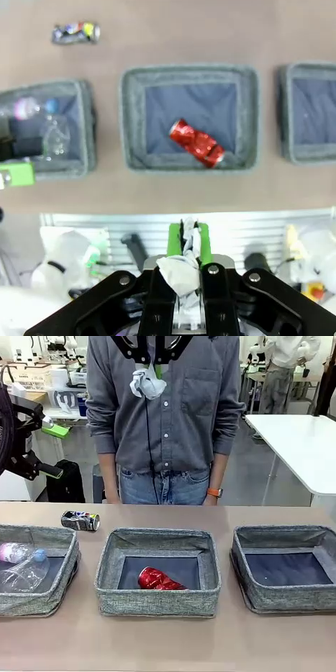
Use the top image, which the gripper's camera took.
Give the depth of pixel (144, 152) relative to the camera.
Somewhere near 60.8cm.
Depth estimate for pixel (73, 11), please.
Depth: 54.9cm.
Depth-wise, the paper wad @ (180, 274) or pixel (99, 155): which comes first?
That would be the paper wad @ (180, 274).
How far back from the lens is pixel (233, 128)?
It's roughly 58.6cm from the lens.
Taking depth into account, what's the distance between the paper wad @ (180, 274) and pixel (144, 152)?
About 51.0cm apart.
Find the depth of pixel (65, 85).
53.2cm, roughly.
